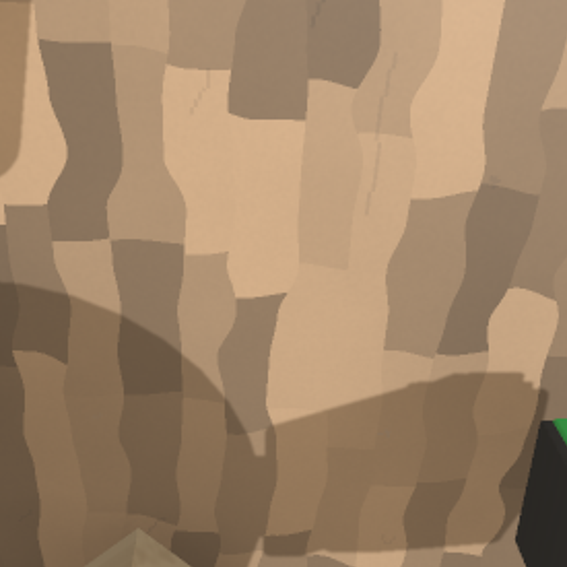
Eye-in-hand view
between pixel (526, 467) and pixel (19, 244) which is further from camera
pixel (526, 467)
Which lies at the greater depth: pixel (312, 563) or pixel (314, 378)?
pixel (312, 563)
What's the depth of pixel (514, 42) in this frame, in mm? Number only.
85
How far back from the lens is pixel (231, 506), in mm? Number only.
124
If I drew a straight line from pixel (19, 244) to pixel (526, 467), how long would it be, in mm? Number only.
93
